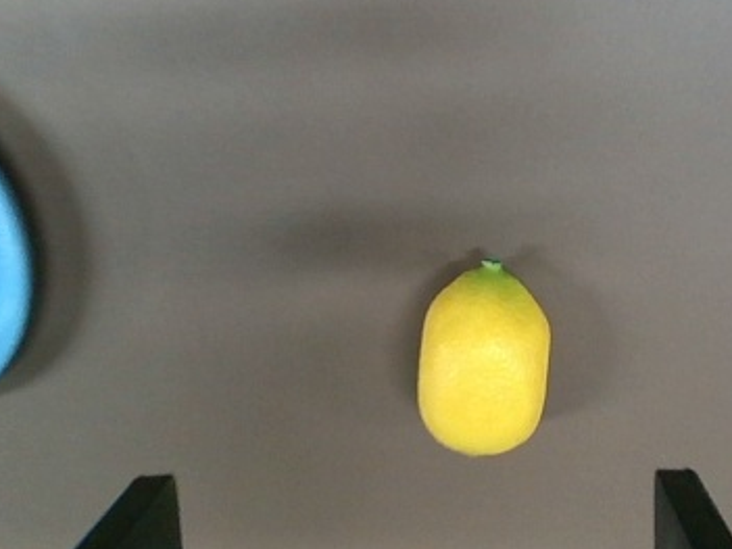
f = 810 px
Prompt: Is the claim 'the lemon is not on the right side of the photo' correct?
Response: No.

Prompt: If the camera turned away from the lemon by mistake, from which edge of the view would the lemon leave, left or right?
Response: Right.

